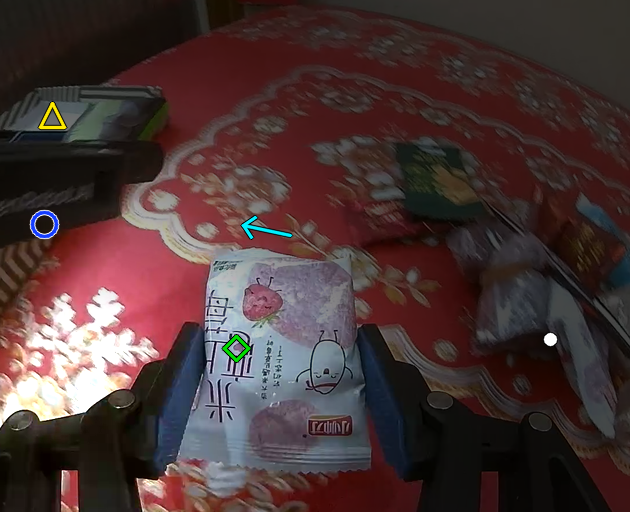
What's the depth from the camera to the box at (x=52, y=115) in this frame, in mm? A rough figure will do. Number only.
313

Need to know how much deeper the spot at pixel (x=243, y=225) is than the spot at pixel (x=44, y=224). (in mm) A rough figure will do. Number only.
152

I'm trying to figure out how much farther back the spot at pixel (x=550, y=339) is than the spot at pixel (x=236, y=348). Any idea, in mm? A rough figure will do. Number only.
37

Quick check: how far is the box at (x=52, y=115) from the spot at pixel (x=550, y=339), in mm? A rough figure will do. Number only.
501

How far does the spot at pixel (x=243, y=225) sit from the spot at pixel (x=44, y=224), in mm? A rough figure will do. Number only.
154

